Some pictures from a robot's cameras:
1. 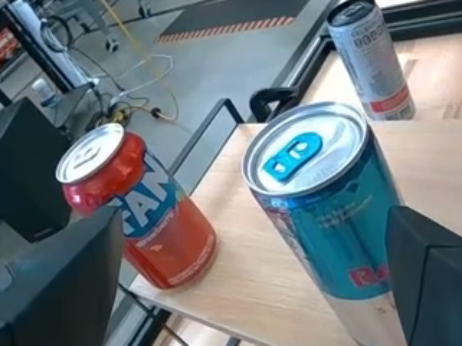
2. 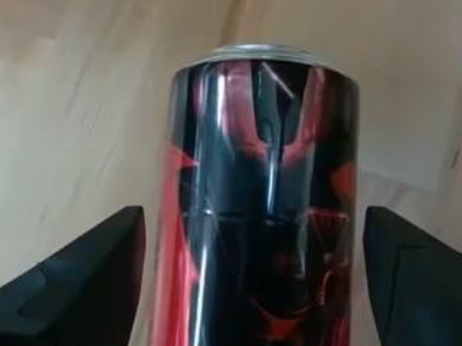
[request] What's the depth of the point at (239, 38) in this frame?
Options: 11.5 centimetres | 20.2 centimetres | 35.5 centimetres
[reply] 20.2 centimetres
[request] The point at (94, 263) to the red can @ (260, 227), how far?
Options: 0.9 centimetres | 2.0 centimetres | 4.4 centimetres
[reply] 4.4 centimetres
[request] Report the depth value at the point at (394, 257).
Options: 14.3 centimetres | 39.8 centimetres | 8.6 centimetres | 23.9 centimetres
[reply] 8.6 centimetres
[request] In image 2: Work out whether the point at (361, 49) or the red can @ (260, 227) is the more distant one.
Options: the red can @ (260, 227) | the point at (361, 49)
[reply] the point at (361, 49)
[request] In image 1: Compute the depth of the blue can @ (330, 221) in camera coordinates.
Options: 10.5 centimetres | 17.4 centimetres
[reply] 17.4 centimetres
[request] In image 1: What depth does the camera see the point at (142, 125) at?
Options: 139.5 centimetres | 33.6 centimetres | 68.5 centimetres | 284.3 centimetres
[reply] 284.3 centimetres
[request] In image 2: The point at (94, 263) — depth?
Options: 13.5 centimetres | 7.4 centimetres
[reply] 7.4 centimetres
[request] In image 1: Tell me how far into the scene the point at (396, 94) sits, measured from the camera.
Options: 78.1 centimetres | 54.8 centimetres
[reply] 54.8 centimetres
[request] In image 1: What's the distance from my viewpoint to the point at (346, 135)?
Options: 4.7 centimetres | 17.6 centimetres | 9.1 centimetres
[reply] 17.6 centimetres
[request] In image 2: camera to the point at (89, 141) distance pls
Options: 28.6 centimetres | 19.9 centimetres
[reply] 19.9 centimetres
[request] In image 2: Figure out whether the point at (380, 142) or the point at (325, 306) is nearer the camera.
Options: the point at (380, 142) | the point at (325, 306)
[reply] the point at (325, 306)
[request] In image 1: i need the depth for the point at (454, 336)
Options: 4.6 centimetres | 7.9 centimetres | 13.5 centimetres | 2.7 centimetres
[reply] 7.9 centimetres
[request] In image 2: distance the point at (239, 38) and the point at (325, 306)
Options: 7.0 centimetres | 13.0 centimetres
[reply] 13.0 centimetres
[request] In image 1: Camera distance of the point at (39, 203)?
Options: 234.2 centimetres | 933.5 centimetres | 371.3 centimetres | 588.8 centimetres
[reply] 234.2 centimetres
